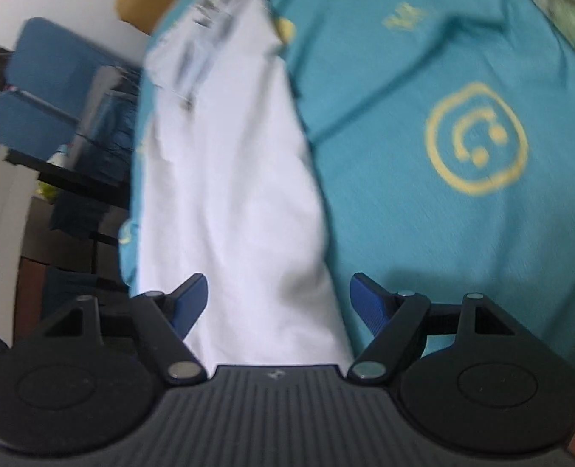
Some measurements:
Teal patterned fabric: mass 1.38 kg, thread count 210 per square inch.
### Need depth of the spot at pixel (436, 136) from the camera. A rough figure will do. Say it as you would aloud.
One hundred eighty-six millimetres.

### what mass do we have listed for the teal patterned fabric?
The teal patterned fabric is listed at 1.38 kg.

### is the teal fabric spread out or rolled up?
The teal fabric is spread out.

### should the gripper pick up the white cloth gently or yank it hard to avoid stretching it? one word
Gently

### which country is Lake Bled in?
Slovenia

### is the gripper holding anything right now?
No, nothing gripped

### hey which is further back, the teal woven cotton-like sheet at (421, 81) or the spot at pixel (198, 210)
The spot at pixel (198, 210).

